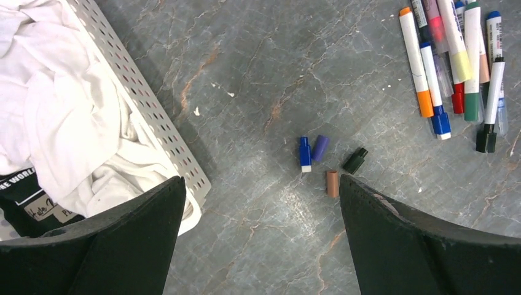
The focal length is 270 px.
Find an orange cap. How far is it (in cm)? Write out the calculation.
Location: (424, 95)
Edges: (423, 91), (428, 117)
Apparent span = sqrt((428 - 423)^2 + (117 - 91)^2) = 26 px
Real span ≈ 2.9 cm
Depth = focal length * real span / apparent span = 270 * 2.9 / 26 = 30.1 cm
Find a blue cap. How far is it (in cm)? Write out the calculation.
Location: (322, 141)
Edges: (315, 160), (324, 136)
Apparent span = sqrt((324 - 315)^2 + (160 - 136)^2) = 26 px
Real span ≈ 3.0 cm
Depth = focal length * real span / apparent span = 270 * 3.0 / 26 = 31.2 cm
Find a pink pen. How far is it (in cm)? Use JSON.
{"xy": [437, 27], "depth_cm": 28.4}
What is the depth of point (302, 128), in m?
0.319
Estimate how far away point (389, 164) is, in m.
0.319
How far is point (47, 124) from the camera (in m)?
0.239
